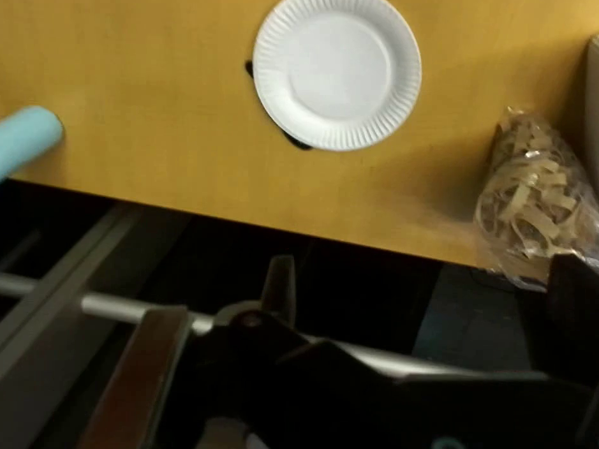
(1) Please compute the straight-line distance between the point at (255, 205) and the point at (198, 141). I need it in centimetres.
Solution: Around 13.7 centimetres
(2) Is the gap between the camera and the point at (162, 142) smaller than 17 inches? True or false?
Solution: False
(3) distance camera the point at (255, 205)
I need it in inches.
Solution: Around 31.3 inches
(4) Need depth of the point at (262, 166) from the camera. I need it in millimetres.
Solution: Around 747 millimetres
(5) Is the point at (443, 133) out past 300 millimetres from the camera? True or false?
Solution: True
